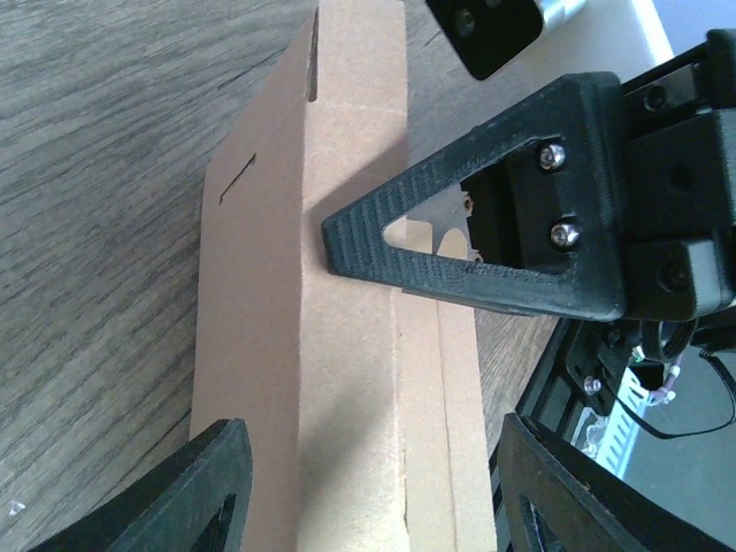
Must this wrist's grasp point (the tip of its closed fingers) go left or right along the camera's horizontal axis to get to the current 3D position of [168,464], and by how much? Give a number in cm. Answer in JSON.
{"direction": "left", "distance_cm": 3.3}

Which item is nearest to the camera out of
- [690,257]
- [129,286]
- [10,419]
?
[690,257]

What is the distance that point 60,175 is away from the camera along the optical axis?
0.697 feet

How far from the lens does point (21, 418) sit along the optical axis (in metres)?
0.186

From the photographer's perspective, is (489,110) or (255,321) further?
(489,110)

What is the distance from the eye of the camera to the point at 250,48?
28.4cm

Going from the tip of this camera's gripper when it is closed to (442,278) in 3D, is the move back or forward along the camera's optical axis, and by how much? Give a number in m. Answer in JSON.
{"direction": "forward", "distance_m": 0.023}

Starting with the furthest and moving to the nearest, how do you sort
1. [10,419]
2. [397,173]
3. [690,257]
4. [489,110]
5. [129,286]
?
1. [489,110]
2. [129,286]
3. [10,419]
4. [397,173]
5. [690,257]

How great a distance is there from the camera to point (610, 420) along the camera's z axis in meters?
0.393

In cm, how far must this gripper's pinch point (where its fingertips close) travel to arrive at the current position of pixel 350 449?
1.9

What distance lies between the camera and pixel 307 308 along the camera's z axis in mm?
114

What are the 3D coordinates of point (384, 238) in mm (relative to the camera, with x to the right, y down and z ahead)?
(3, -11, 116)

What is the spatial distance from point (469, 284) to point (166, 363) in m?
0.167

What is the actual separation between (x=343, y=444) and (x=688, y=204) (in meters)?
0.102

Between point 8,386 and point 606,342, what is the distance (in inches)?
16.43

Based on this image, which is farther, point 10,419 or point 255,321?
point 10,419

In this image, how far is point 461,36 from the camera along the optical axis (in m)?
0.161

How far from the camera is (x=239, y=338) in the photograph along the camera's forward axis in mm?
158

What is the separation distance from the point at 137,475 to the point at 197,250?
0.367 feet

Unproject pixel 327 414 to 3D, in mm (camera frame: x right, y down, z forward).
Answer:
(-11, 33, 111)

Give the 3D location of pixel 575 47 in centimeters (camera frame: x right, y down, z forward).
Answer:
(6.6, -7.5, 14.4)

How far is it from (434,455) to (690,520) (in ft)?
1.106

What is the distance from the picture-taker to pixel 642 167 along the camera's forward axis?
0.116 m

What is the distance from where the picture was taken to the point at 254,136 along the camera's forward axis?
164mm

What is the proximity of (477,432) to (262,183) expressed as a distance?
0.213 metres

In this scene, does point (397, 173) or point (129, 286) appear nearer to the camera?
point (397, 173)

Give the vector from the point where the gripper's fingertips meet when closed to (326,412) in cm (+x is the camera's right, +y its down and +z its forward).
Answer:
(-1.2, -0.2, 1.6)
